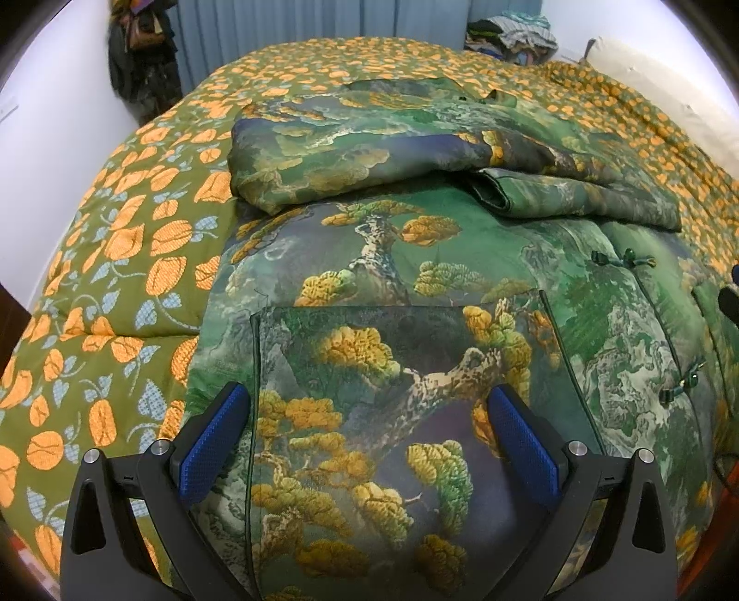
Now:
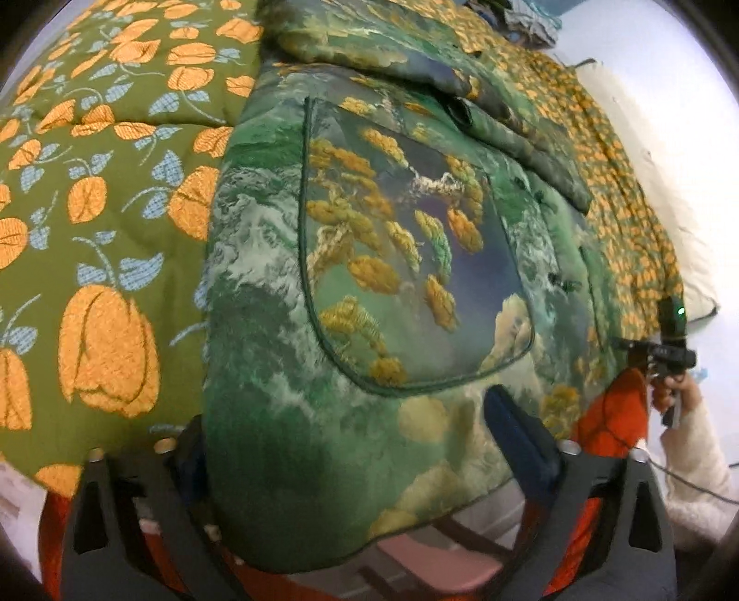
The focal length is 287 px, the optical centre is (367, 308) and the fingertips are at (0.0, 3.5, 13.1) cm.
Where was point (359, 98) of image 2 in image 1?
[324, 267]
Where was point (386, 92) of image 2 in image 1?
[375, 221]
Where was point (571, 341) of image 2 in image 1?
[691, 477]
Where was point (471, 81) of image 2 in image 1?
[486, 139]
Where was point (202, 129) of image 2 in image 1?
[177, 344]
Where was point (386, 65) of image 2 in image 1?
[364, 176]
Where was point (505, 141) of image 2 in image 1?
[561, 203]
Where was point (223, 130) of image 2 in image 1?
[192, 348]
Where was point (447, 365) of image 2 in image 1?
out of view
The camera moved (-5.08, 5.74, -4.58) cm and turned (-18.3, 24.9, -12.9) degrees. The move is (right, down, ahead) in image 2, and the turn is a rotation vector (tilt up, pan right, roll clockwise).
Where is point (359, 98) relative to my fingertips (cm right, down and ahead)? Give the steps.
Same point in image 1: (324, 267)
Lens distortion: large, but it mostly cancels out here
Without the rotation = (324, 267) rotated by (18.3, -24.9, 12.9) degrees = (189, 117)
Shift in x = 189 - 359 = -170 px
Pixels from centre = 189 - 367 = -178 px
Depth = (focal length * move right - pixels from centre * move ahead) / shift = (287 * (-5.08) - (-178) * (-4.58)) / (-170) = (-1457.96 - 815.24) / (-170) = -2273.2 / (-170) = 13.4 cm
Right of the camera: about -0.5 cm
Down from the camera: about -12.2 cm
Offset = (right, down, depth) - fingertips = (-0.5, -12.2, 13.4) - (0.0, 3.5, 13.1) = (-0.5, -15.7, 0.3) cm
Between the fingers? no
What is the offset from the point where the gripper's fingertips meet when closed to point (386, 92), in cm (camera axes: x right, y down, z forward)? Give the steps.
Same point in image 1: (375, 221)
Lens distortion: large, but it mostly cancels out here
Without the rotation = (375, 221) rotated by (18.3, -24.9, 12.9) degrees = (271, 82)
Shift in x = 271 - 386 = -115 px
Pixels from centre = 271 - 367 = -96 px
Depth = (focal length * move right - pixels from centre * move ahead) / shift = (287 * (-5.08) - (-96) * (-4.58)) / (-115) = (-1457.96 - 439.68) / (-115) = -1897.64 / (-115) = 16.5 cm
Right of the camera: about 1.4 cm
Down from the camera: about -15.7 cm
Offset = (right, down, depth) - fingertips = (1.4, -15.7, 16.5) - (0.0, 3.5, 13.1) = (1.4, -19.2, 3.4) cm
Between the fingers? no
